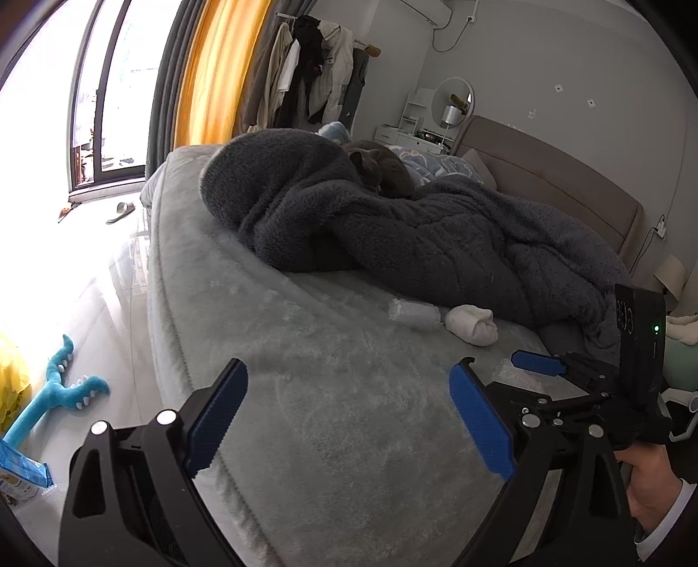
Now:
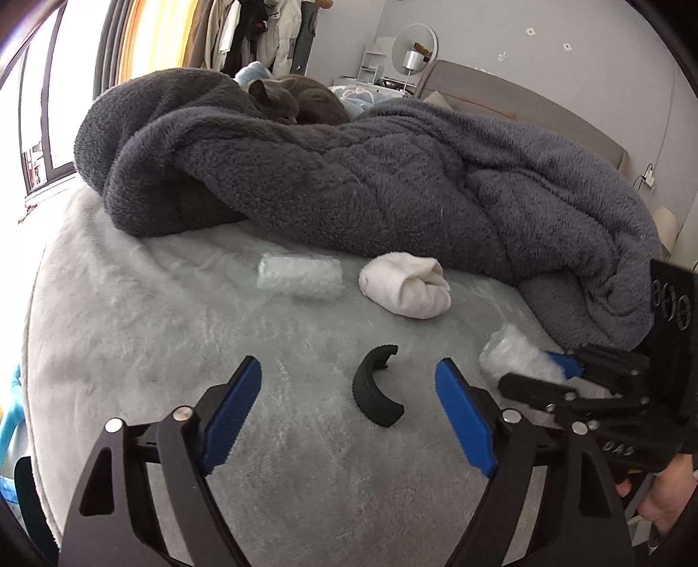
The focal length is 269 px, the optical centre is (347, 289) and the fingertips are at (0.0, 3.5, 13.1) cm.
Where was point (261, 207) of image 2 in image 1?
[388, 267]
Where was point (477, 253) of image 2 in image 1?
[512, 307]
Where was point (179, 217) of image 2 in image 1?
[314, 261]
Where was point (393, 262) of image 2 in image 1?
[468, 311]
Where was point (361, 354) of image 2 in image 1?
[452, 363]
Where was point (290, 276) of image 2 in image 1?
[414, 315]
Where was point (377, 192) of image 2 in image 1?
[454, 262]
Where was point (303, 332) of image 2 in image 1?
[420, 349]
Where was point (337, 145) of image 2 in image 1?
[423, 221]
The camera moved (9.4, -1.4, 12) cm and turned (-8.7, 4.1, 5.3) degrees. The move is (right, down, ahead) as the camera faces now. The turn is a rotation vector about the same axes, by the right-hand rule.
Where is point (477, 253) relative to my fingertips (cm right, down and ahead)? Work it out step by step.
In image 1: (512, 307)
Lens distortion: too large to triangulate
Estimated depth ~ 27.7 cm
Right of the camera ~ 14.7 cm
Down from the camera ~ -4.0 cm
Offset = (right, down, depth) - fingertips = (14.7, -4.0, 27.7) - (0.0, 3.5, 13.1) = (14.7, -7.5, 14.6) cm
Between the fingers? no
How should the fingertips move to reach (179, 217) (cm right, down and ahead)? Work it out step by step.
In image 1: (314, 261)
Lens distortion: too large to triangulate
Estimated depth ~ 21.5 cm
Right of the camera ~ -16.2 cm
Down from the camera ~ -6.9 cm
Offset = (right, down, depth) - fingertips = (-16.2, -6.9, 21.5) - (0.0, 3.5, 13.1) = (-16.2, -10.4, 8.4) cm
Between the fingers? no
